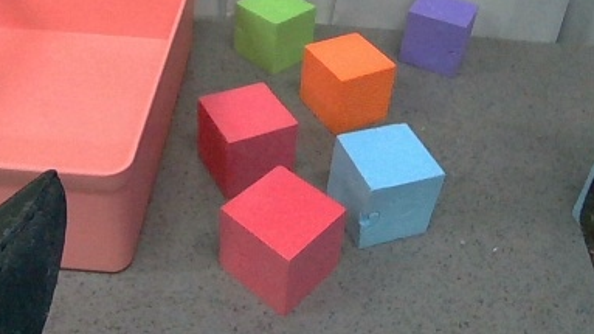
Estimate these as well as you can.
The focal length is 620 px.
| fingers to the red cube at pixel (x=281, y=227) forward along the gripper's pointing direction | 20.9cm |
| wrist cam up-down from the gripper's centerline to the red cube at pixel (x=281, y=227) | down 20.4cm |
